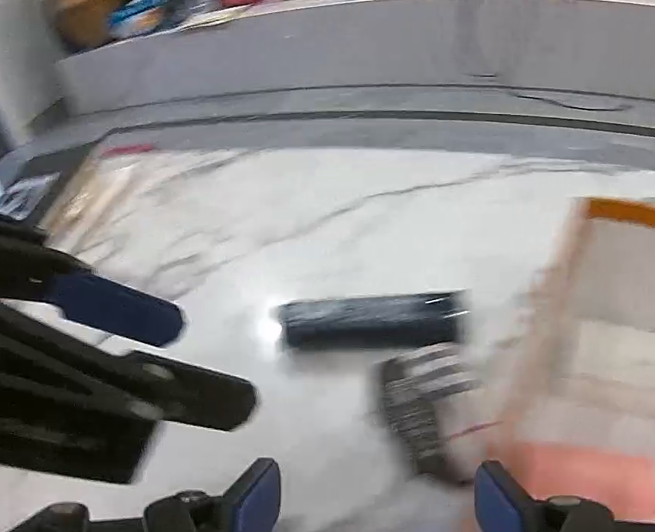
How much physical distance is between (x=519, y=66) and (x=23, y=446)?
1.761 metres

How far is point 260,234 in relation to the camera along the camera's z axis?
1.846 feet

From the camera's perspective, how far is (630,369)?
13.22 inches

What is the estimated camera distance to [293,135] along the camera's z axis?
5.723 feet

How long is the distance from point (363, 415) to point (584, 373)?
0.149 meters

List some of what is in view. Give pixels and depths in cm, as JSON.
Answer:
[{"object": "long white counter", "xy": [466, 27], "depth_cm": 160.3}, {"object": "dark comb", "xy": [427, 410], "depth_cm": 33.3}, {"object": "black oblong case", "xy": [374, 318], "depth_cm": 40.0}, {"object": "marble table", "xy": [312, 219], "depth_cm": 56.2}]

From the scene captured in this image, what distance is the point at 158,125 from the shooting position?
214.0cm

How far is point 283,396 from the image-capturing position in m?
0.395

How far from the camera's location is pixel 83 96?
8.217 ft

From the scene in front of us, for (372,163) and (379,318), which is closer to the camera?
(379,318)

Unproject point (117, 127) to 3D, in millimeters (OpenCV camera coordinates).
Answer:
(-885, -597, 2272)

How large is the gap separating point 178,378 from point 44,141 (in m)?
2.758

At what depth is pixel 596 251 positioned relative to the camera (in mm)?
336

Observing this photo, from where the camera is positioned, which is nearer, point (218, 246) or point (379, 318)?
point (379, 318)

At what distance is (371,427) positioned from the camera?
359 millimetres

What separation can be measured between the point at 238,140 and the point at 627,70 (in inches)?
47.64

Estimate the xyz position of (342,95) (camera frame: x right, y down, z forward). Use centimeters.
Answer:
(4.2, -57.6, 188.2)

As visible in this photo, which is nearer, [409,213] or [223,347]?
[223,347]
